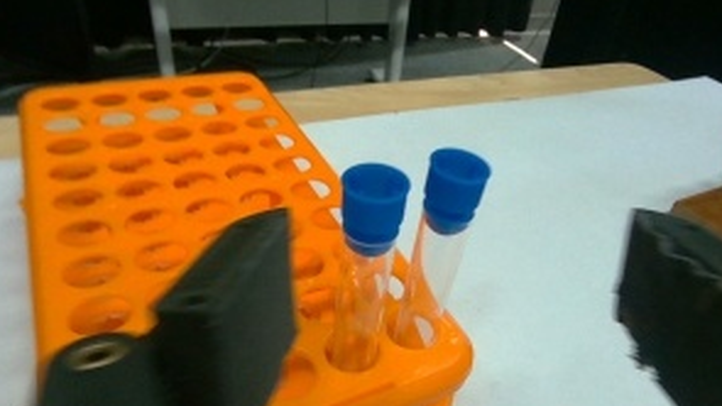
Width of the blue cap at pixel (375, 182) please. (Unit: inches)

0.5 inches

Please work out how wide the blue-capped test tube at pixel (461, 172) is. (Unit: inches)

0.6 inches

Figure out the length of the blue cap at pixel (375, 182). (Unit: inches)

0.9 inches

